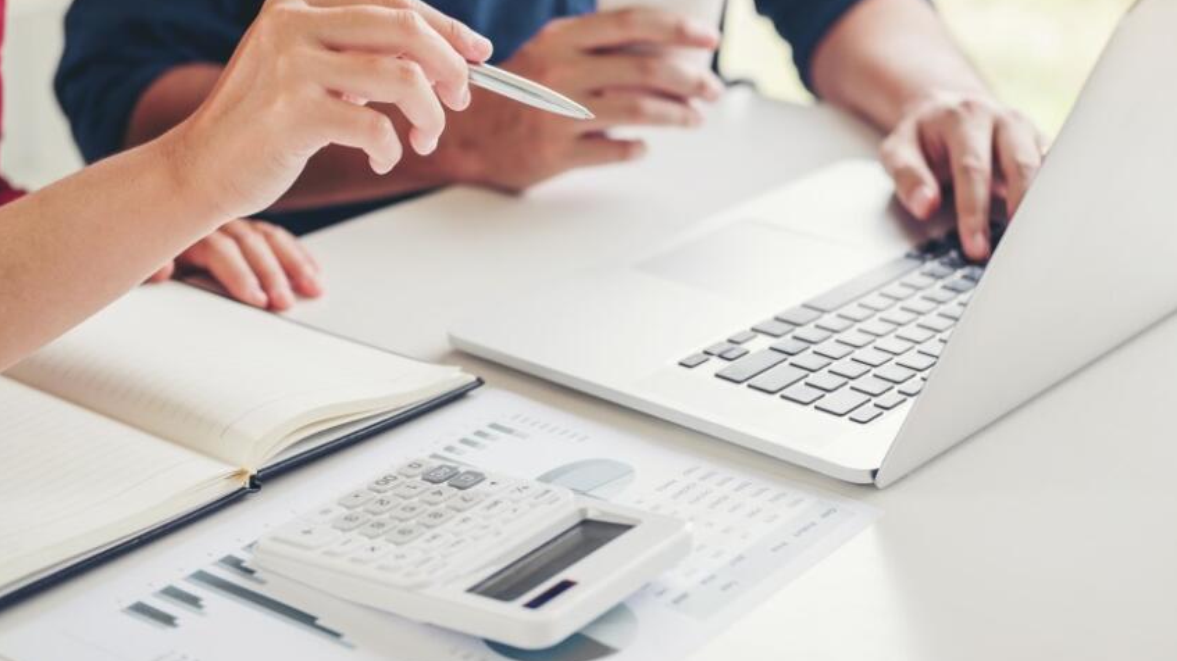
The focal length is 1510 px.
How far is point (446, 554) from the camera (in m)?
0.663
